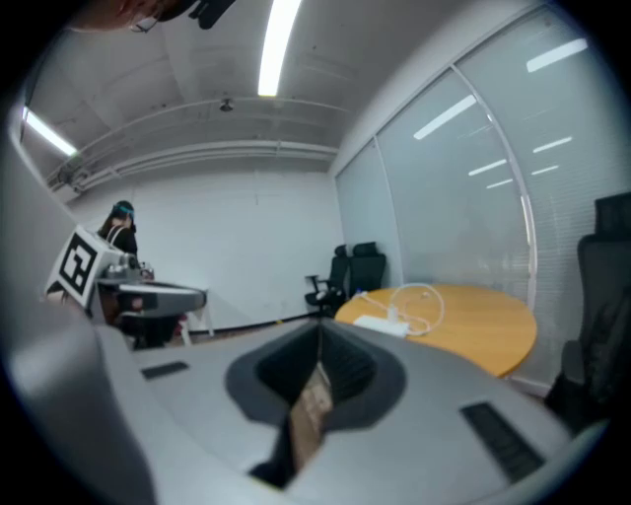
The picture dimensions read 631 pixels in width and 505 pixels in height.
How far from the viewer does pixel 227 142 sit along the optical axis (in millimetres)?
1593

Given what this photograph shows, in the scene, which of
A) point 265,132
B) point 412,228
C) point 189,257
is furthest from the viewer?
point 265,132

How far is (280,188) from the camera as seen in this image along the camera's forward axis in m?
2.34

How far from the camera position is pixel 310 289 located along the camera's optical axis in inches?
93.91

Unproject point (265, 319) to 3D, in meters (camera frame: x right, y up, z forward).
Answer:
(-0.849, -1.125, 2.147)

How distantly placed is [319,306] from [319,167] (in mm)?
2409

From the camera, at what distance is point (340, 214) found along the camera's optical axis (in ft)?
7.85

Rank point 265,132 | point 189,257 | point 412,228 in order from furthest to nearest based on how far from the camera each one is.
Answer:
point 265,132 → point 189,257 → point 412,228

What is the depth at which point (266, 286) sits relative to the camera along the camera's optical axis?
2.19 metres

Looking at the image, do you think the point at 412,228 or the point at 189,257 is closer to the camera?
the point at 412,228

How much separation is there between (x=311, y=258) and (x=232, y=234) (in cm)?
130.6

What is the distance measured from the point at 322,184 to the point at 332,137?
0.88 meters

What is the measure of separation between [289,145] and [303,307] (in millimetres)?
2516

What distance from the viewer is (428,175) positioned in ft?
3.13

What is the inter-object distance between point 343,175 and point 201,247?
96.62 inches

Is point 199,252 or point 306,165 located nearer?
point 199,252

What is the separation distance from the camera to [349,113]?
1.71 metres

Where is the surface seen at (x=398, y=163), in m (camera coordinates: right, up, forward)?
(0.757, 0.810, 1.204)

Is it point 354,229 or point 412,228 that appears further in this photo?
point 354,229

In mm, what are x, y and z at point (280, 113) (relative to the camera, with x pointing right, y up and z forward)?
(-612, 2118, 1828)

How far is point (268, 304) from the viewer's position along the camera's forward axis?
2.18m

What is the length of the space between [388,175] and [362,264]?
3.395ft

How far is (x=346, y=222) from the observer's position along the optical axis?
7.406 ft
